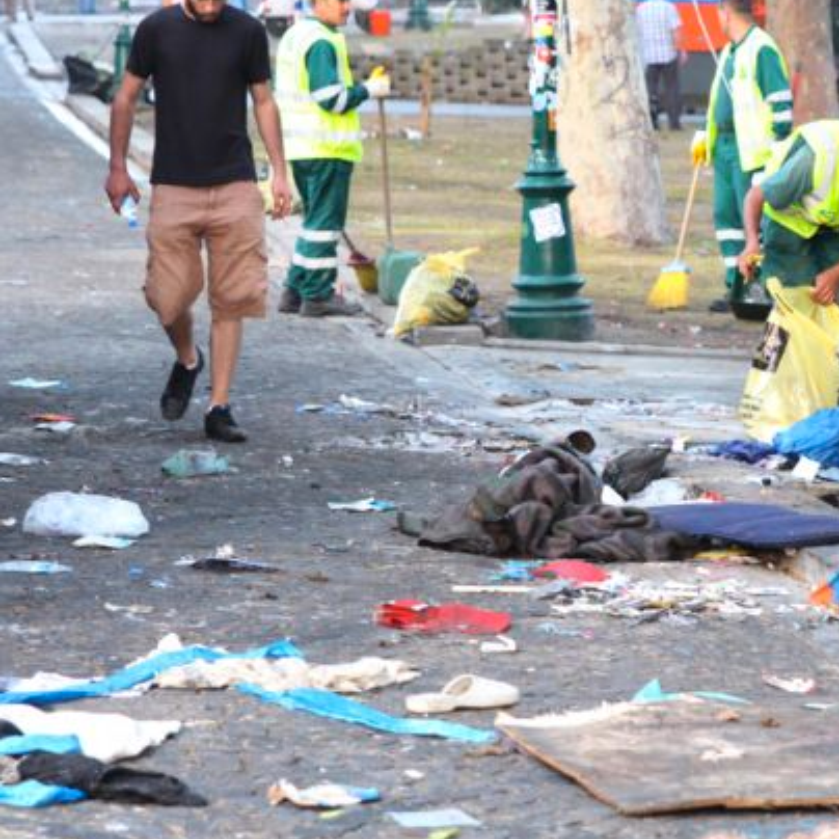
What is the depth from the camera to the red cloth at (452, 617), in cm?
1478.9
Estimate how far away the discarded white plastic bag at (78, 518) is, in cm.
1728.1
